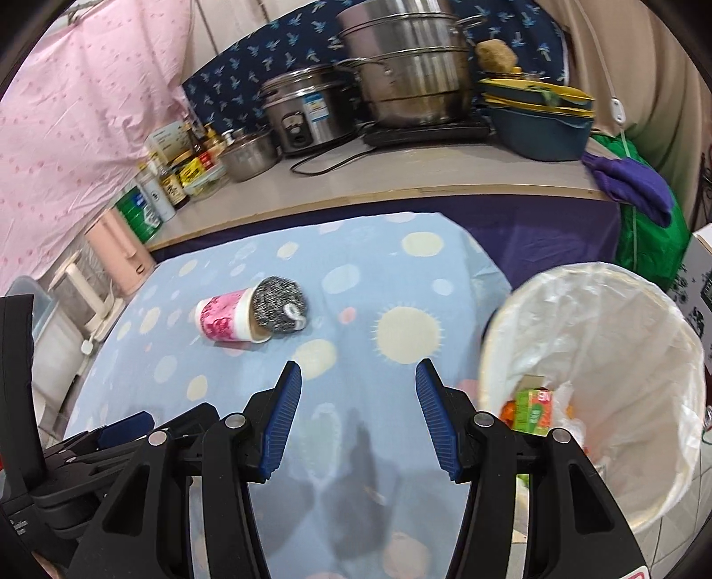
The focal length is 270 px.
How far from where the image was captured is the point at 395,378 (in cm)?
22.5

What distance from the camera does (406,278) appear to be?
300 millimetres

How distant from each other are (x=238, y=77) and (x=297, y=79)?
17.87 inches

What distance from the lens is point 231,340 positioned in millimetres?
276

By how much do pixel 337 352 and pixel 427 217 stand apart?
0.794 feet

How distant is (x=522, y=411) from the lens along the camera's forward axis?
0.914ft

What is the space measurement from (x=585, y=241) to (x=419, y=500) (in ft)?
1.958

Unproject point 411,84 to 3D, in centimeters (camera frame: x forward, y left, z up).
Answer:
(42.0, -10.7, 42.8)

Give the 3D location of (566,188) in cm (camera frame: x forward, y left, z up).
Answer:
(30.0, -31.2, 16.6)

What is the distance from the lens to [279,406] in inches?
3.45

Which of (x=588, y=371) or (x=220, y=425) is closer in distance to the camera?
(x=220, y=425)

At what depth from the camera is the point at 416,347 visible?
0.792 feet

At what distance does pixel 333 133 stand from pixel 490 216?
18.76 inches

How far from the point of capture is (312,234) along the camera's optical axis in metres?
0.416

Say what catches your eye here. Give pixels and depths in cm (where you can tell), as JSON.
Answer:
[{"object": "green-orange carton", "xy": [532, 412], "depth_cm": 26.9}, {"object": "cup", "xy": [225, 319], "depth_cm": 26.2}, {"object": "white-lined trash bin", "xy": [623, 339]}, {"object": "rice cooker", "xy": [307, 116], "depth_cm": 60.0}, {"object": "blue basin", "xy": [543, 129], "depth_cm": 31.7}, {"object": "counter", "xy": [401, 178], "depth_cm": 41.7}]

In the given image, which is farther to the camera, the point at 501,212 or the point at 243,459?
the point at 501,212

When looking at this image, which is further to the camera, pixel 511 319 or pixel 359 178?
pixel 359 178

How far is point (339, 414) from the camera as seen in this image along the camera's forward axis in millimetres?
213
